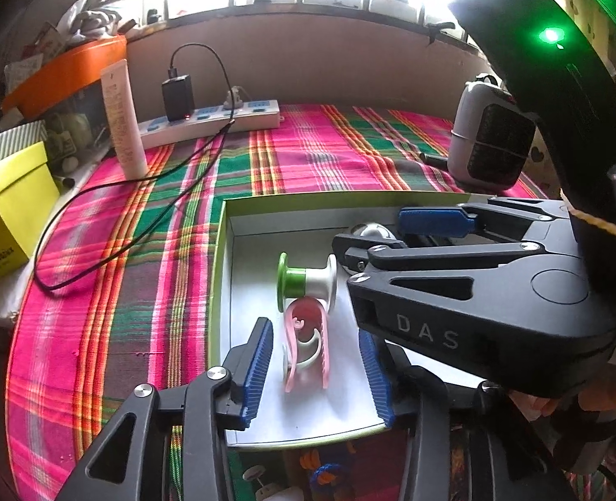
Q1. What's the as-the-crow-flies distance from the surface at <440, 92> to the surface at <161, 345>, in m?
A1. Roughly 0.705 m in a straight line.

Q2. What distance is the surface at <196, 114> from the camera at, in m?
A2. Roughly 0.326 m.

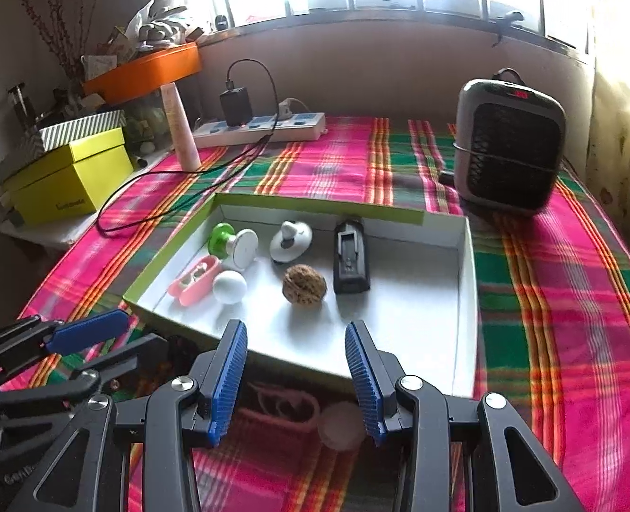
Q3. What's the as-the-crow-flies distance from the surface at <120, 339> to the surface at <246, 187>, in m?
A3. Roughly 0.227 m in a straight line.

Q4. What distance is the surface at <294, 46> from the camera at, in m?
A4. Roughly 0.497 m.

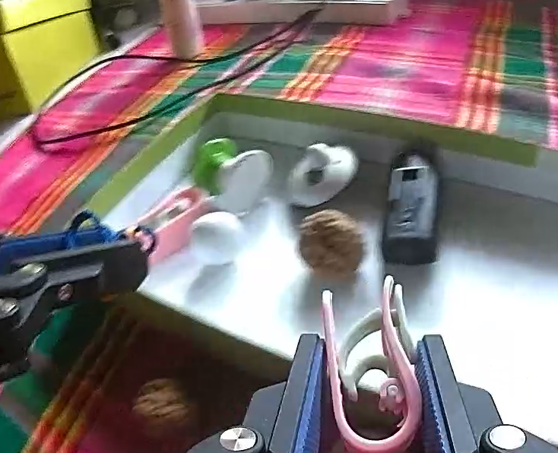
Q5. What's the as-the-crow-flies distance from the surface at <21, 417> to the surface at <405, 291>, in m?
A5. Roughly 0.197 m in a straight line.

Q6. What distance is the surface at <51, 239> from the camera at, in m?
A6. Roughly 0.166 m.

